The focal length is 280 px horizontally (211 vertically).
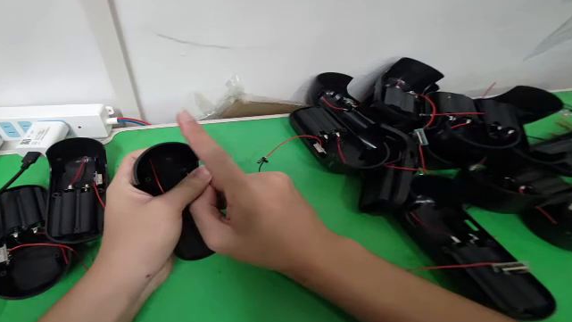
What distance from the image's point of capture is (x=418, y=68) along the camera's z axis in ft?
1.463

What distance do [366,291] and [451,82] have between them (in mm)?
472

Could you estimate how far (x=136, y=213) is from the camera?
0.621 ft

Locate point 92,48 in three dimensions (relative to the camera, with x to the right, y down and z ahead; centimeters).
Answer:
(-19.2, -15.2, 22.8)

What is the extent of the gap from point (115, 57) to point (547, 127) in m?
0.589

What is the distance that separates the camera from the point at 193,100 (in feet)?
1.215

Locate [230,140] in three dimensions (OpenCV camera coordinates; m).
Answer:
(-0.070, -0.035, 0.363)

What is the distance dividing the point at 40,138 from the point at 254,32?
290 millimetres

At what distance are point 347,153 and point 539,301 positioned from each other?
7.78 inches

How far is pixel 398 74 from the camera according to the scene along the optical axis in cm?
44.5

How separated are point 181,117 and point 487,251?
30.0 cm

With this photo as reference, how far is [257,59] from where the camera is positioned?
13.63 inches

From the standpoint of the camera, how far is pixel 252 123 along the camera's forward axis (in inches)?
15.54

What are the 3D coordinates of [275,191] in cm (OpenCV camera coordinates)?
(-0.9, 2.7, 20.2)

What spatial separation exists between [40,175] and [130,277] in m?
0.222

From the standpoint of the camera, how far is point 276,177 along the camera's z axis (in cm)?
21.3

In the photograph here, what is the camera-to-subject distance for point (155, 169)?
0.233 m

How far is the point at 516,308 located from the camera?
0.303 meters
